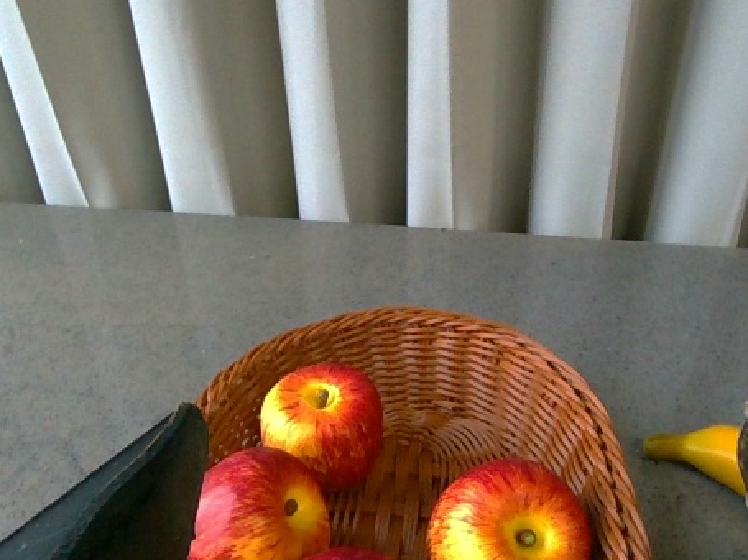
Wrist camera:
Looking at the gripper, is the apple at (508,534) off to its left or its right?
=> Right
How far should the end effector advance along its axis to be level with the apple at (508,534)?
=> 11.6 cm
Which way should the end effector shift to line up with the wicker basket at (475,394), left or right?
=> Right
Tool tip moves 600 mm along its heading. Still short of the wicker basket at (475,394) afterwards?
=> No
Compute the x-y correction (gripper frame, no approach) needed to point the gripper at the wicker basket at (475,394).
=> 3.7 cm to the right, 20.5 cm down
